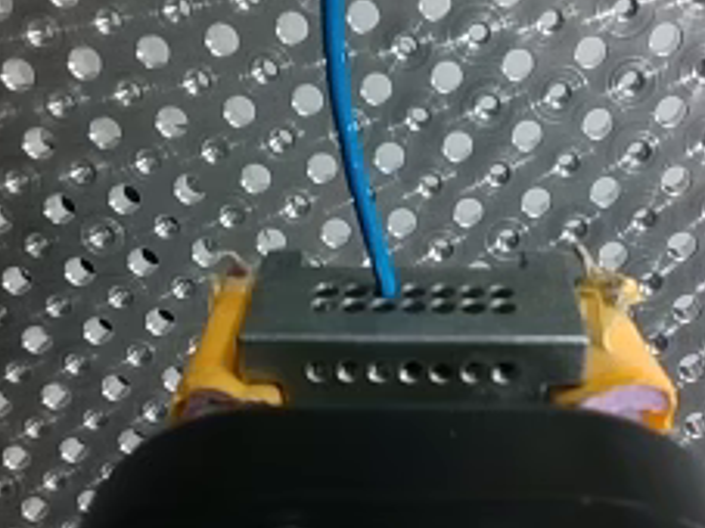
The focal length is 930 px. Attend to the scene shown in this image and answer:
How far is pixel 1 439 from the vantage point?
0.32 metres

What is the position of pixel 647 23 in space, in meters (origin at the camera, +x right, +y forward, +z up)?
(0.080, 0.248, 0.066)

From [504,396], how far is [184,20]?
0.18 m

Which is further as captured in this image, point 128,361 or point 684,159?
point 128,361

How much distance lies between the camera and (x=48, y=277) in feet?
0.97

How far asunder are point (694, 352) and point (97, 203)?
0.611 feet

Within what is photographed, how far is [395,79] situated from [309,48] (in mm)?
26

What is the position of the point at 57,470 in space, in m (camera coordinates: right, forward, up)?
(-0.098, 0.319, -0.069)

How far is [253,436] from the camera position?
0.279 ft

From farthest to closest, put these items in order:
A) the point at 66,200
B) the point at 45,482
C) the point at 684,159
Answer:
the point at 45,482 → the point at 66,200 → the point at 684,159

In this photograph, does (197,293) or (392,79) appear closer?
(392,79)

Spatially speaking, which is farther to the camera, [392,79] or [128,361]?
[128,361]

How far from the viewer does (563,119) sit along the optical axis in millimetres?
260

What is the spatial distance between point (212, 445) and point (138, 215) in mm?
208

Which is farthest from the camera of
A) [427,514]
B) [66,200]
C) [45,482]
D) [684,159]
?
[45,482]

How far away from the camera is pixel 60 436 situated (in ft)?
1.03

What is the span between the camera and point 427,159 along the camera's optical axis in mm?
268

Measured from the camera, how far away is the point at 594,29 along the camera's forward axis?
0.25 meters

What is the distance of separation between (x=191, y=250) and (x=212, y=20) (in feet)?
0.23

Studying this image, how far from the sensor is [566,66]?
25.5 cm

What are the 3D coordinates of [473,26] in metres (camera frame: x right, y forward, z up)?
(0.034, 0.255, 0.066)

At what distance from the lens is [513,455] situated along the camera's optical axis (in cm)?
8.2

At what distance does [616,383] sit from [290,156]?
173mm
